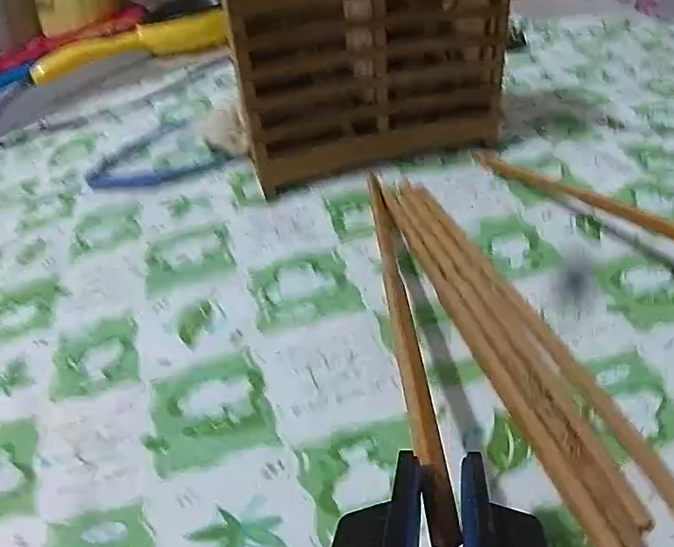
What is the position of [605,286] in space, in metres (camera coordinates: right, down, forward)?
(0.116, 0.004, 0.213)

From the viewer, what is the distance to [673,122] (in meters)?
0.327

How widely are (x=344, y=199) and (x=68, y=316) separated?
15.2 centimetres

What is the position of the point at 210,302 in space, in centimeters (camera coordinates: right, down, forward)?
(-5.5, 1.2, 23.1)

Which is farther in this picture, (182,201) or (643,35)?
(643,35)

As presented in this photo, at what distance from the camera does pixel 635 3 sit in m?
0.733

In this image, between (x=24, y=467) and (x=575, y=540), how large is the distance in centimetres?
19.9

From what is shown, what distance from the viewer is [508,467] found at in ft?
0.516

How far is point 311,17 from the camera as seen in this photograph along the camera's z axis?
24.0 centimetres

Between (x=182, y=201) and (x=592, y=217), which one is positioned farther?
(x=182, y=201)

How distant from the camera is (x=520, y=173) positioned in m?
0.279

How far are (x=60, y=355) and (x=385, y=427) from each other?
0.487 ft

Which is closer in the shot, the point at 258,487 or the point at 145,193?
the point at 258,487

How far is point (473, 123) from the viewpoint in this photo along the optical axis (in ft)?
0.984

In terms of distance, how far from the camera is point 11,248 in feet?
0.955

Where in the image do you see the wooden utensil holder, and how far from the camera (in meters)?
[369,36], 0.253 meters

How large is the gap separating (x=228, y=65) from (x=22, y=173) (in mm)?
212

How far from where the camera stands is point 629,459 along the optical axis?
0.151 metres
